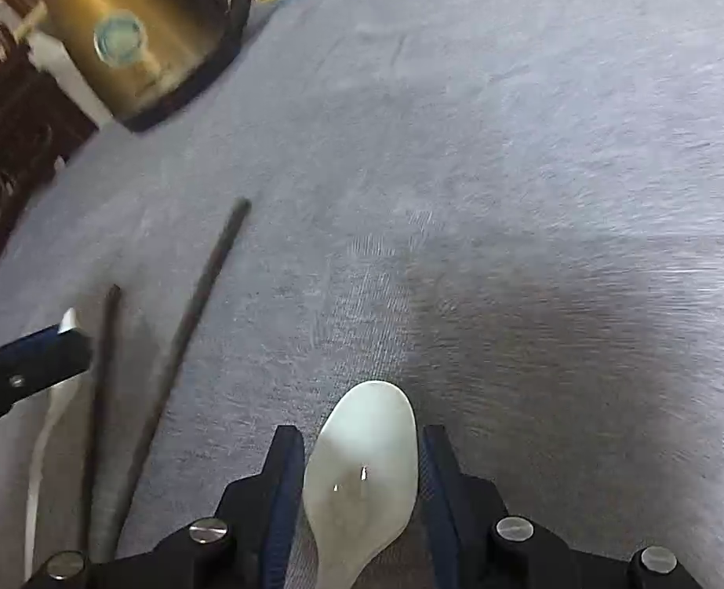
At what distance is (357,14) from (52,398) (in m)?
0.373

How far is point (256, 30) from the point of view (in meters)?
0.465

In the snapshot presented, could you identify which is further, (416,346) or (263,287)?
(263,287)

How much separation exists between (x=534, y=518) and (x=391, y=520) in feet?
0.128

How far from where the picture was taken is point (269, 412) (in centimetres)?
17.3

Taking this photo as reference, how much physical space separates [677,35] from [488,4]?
0.445 feet

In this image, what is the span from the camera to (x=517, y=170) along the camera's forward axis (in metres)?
0.184

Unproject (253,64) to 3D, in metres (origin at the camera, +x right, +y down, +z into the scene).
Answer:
(-0.097, -0.210, 0.397)

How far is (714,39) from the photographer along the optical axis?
174 mm

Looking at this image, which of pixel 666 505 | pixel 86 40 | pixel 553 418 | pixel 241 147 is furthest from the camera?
pixel 86 40

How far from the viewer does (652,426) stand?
0.111m

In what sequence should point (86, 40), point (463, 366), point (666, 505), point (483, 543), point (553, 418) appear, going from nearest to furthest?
point (483, 543), point (666, 505), point (553, 418), point (463, 366), point (86, 40)

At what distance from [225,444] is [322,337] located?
2.21 inches

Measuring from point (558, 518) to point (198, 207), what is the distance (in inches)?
10.12

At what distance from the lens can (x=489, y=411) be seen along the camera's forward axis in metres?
0.136

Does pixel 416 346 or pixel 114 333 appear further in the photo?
pixel 114 333

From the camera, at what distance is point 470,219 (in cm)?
18.0

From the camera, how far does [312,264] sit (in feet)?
0.676

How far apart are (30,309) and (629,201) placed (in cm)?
43.6

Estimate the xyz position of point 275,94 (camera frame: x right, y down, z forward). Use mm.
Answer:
(-63, -147, 330)

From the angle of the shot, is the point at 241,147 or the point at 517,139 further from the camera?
the point at 241,147

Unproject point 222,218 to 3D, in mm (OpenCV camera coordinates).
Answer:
(-79, -43, 262)

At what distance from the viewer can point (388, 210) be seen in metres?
0.204
